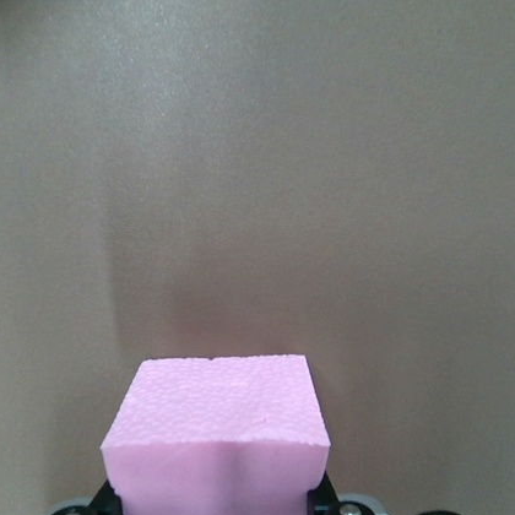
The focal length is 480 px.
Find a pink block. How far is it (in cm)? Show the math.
Position in the image: (216, 446)
Edge pixels: (107, 472), (323, 472)
Size in the image = 323 - 107 = 216 px
True size ≈ 5.6 cm
Distance from the camera = focal length × true size / size in the image = 480 × 5.6 / 216 = 12.4 cm
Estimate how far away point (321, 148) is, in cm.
16.2
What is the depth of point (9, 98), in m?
0.16
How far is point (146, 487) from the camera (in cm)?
12.2
